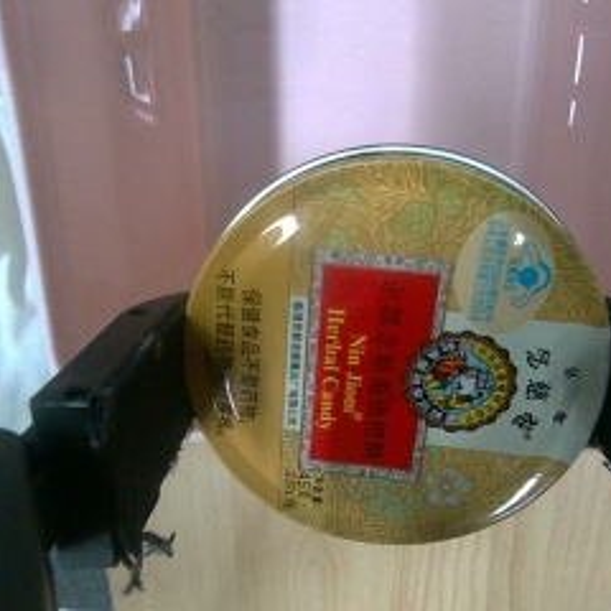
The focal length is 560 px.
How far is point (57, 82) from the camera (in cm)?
23.9
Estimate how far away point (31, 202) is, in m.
0.258
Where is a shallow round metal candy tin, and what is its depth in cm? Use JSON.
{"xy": [400, 344], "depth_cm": 8.5}
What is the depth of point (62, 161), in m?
0.251
